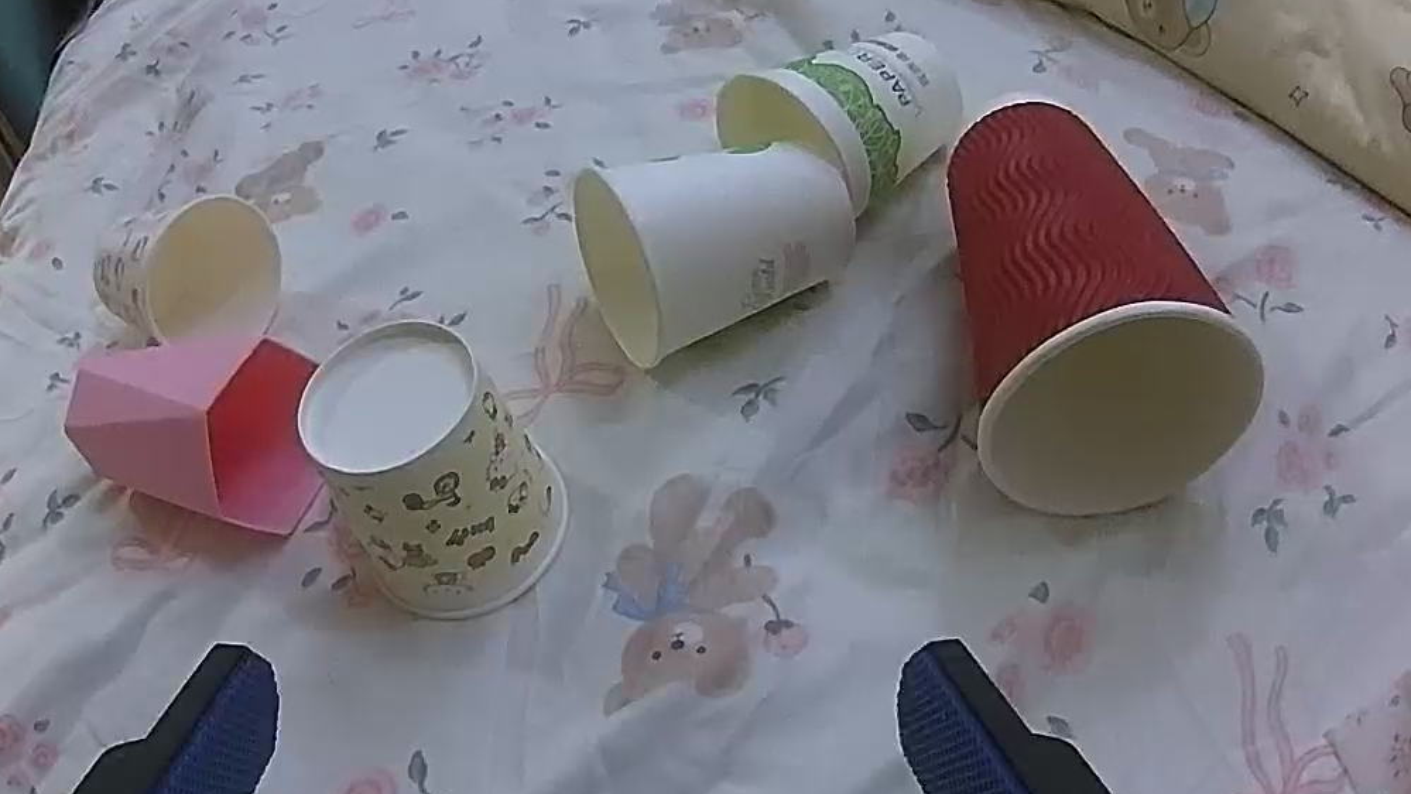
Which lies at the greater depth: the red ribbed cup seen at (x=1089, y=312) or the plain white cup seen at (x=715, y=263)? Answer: The plain white cup sits farther back.
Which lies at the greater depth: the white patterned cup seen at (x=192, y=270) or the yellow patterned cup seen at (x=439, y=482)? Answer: The white patterned cup sits farther back.
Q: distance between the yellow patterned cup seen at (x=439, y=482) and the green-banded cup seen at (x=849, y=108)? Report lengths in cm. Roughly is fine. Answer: 19 centimeters or so.
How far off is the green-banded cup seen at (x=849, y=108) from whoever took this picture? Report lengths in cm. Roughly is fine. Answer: It's 28 centimeters away.
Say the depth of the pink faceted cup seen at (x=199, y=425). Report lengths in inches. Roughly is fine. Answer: 10 inches from the camera.
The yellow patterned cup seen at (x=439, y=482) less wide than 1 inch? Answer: no
